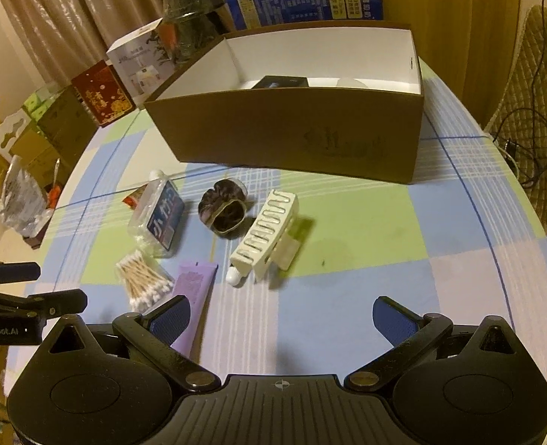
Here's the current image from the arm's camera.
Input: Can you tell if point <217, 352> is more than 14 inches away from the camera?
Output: nope
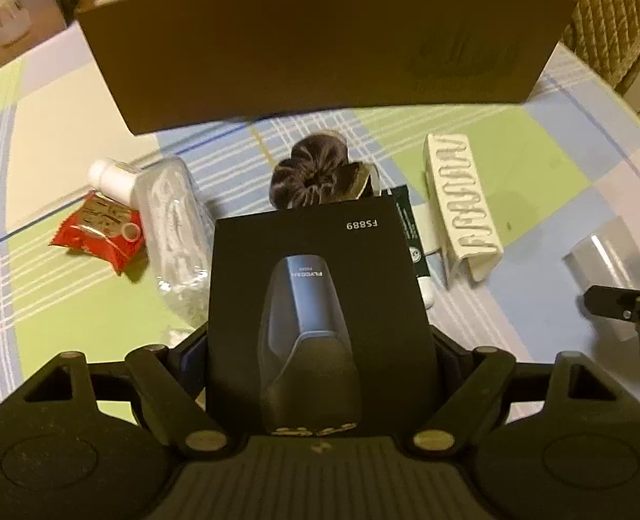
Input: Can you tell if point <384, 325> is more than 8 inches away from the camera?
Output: nope
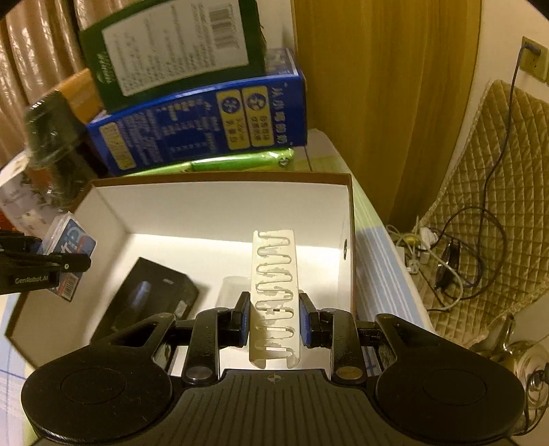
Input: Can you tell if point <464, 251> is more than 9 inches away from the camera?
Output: yep
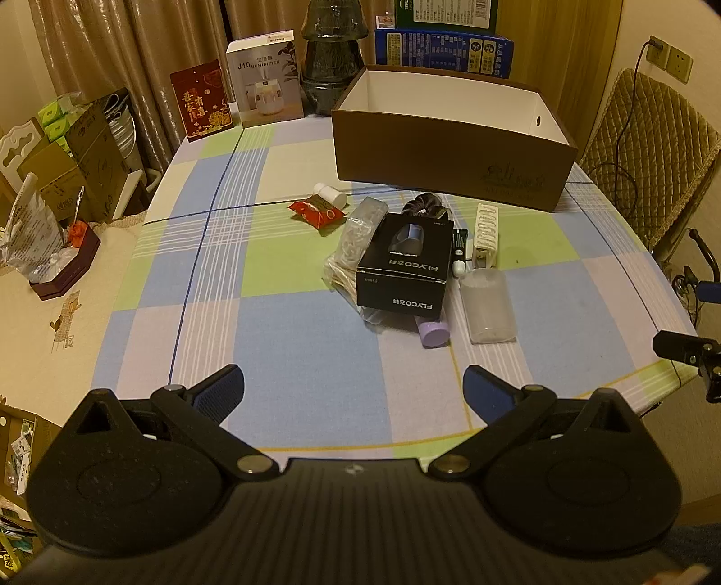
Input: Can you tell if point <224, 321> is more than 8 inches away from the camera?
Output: yep
